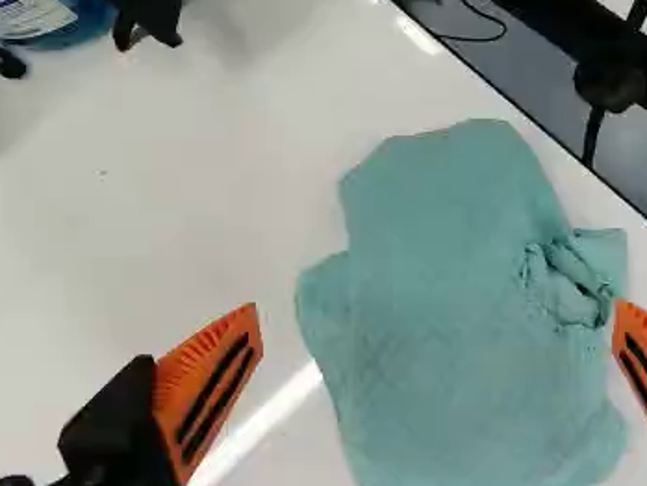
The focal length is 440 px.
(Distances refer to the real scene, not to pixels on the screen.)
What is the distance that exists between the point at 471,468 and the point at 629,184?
195mm

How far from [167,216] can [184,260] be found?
0.037 m

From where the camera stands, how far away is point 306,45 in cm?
33.3

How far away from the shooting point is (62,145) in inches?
15.84

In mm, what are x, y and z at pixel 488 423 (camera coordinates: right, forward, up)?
(82, 215, -91)

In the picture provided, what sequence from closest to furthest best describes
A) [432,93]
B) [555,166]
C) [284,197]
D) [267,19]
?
[555,166]
[432,93]
[284,197]
[267,19]

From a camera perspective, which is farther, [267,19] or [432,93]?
[267,19]

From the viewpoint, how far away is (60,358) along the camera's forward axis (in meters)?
0.366

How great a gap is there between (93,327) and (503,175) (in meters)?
0.300

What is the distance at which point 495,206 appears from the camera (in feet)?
0.737

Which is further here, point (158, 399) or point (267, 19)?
point (267, 19)

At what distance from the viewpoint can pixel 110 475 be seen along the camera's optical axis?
0.122m

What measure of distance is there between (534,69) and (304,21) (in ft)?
0.574

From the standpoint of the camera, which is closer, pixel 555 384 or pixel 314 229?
pixel 555 384

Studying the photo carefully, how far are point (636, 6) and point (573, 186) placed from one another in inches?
4.21

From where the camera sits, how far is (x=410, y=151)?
25.5 centimetres

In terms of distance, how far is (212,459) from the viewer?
30.8 cm

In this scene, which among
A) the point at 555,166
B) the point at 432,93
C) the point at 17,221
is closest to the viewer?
the point at 555,166

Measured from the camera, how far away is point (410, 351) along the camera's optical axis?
229mm

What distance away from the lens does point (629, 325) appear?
14.4cm

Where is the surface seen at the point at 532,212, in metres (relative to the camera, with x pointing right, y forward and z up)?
(0.110, 0.217, 0.016)

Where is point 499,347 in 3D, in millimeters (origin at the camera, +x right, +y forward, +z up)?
(88, 213, -53)

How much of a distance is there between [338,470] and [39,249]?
0.909 ft
